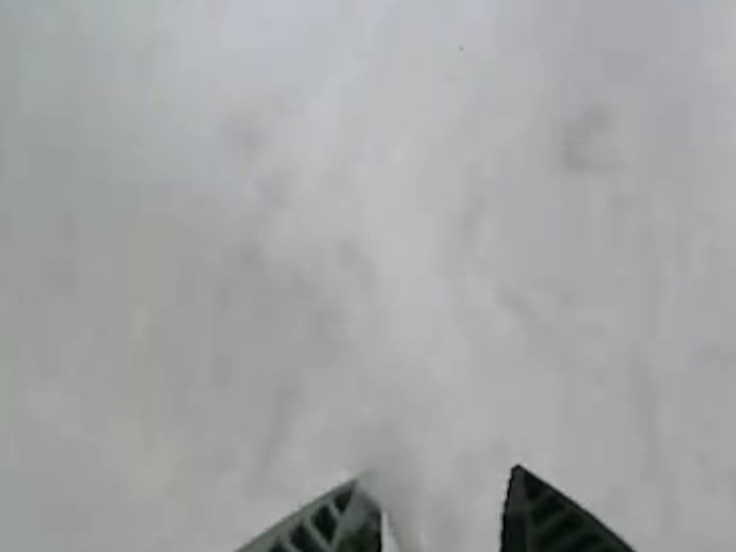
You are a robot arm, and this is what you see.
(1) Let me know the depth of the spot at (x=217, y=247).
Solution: 7.5 inches
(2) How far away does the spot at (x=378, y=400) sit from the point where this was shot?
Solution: 7.5 inches
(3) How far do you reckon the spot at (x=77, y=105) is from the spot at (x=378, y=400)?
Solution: 3.4 inches
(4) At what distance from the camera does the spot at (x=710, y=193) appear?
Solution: 7.9 inches
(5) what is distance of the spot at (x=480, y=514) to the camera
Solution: 7.4 inches
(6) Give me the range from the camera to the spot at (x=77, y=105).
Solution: 7.6 inches
